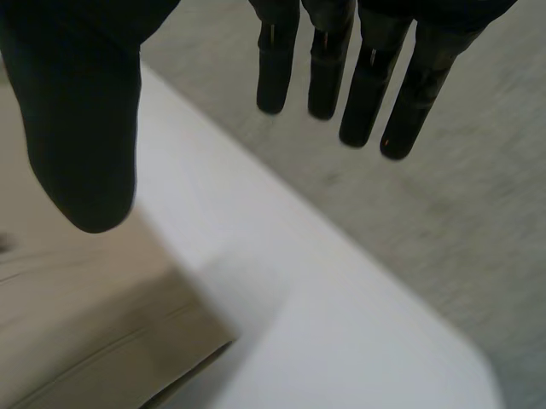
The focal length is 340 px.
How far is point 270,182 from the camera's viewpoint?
2.313 feet

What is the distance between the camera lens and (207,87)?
0.710m

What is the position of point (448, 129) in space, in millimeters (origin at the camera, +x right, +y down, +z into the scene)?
(302, -122, 565)

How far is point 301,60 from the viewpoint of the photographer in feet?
2.065

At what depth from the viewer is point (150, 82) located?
0.719 meters

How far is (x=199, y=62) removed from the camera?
70.6cm

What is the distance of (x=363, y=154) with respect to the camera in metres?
0.626

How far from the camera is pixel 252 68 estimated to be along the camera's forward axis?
0.666 meters

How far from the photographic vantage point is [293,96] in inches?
25.60

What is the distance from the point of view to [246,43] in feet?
2.167
